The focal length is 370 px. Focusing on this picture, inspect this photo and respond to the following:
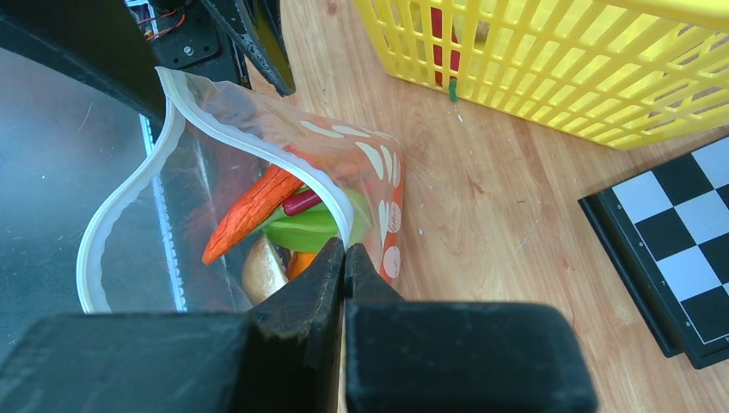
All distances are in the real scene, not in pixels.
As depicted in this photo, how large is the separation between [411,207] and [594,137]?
0.180m

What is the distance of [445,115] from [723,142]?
0.236 meters

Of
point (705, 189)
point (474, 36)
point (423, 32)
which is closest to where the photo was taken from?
point (474, 36)

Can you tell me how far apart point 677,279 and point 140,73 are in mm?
407

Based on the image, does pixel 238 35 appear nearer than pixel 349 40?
Yes

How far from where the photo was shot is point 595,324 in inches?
13.34

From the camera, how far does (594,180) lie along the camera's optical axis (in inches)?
14.06

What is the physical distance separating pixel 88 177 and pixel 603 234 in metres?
0.564

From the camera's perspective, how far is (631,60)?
0.208 meters

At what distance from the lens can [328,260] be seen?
0.121m

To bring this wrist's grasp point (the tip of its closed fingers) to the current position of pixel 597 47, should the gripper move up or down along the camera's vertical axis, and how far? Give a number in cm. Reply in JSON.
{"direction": "up", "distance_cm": 10.7}

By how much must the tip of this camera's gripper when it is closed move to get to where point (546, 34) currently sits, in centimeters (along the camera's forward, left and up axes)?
(6.5, -11.5, 11.7)

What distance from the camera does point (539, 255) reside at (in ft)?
1.163

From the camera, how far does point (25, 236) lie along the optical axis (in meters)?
0.436

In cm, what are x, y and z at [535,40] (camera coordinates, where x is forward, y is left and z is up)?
(22.8, -10.9, 10.2)

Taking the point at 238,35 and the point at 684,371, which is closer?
the point at 238,35

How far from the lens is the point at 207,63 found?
0.438 metres

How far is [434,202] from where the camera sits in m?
0.376

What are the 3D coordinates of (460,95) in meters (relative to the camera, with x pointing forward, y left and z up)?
(0.369, -0.100, 0.110)

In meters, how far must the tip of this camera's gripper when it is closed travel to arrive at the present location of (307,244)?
0.142

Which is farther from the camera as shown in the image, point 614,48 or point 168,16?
point 168,16

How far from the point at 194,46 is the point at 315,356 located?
472 millimetres

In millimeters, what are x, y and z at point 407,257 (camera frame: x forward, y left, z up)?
(372, -47, -53)

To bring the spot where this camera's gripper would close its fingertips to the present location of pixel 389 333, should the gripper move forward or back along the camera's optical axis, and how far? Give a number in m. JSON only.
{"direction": "back", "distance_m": 0.117}

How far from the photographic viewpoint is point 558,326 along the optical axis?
3.4cm

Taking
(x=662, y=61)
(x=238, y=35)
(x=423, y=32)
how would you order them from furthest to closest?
(x=423, y=32), (x=662, y=61), (x=238, y=35)

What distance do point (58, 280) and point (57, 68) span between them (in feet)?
1.263
